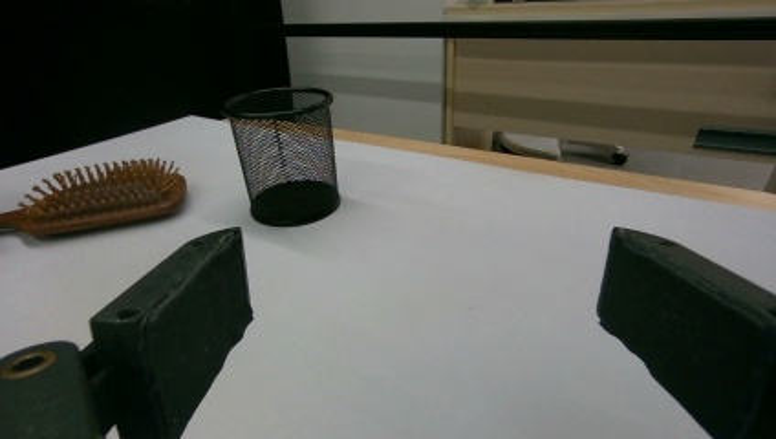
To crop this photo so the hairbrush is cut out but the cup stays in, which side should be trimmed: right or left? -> left
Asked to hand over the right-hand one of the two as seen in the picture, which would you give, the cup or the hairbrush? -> the cup
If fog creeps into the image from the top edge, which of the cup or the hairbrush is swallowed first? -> the cup
